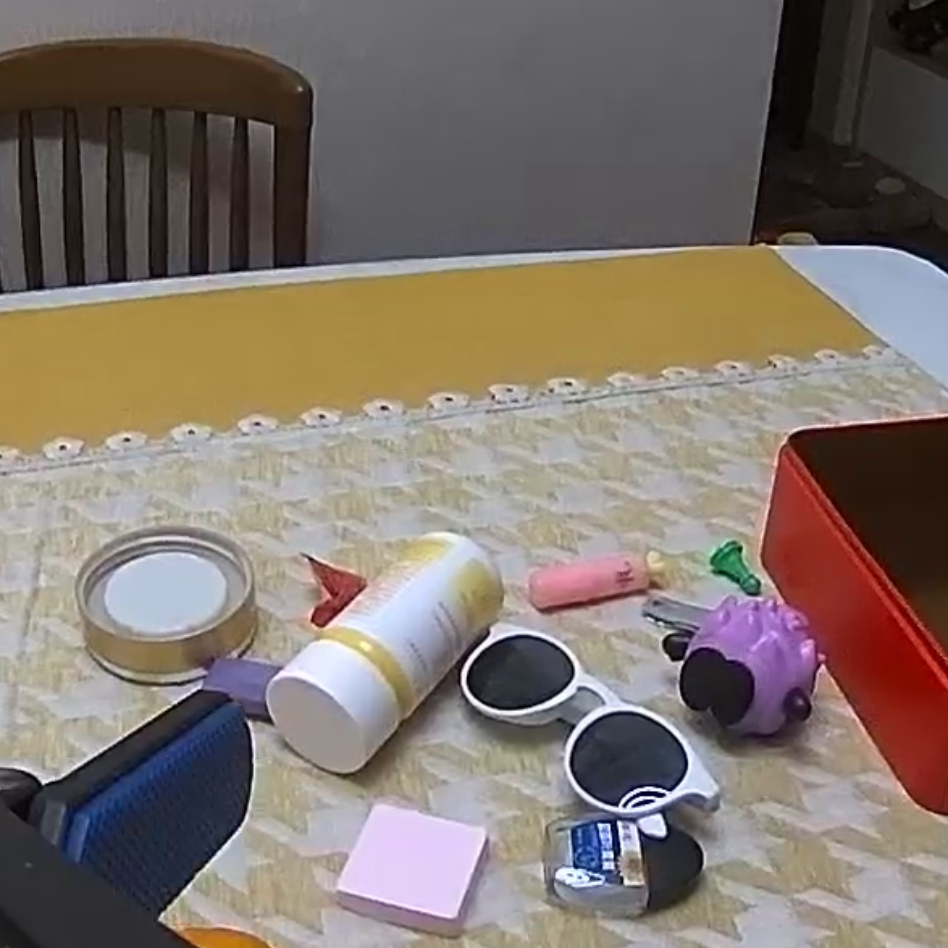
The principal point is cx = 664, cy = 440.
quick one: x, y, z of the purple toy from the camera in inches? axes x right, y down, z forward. (1.6, 3.7, 17.5)
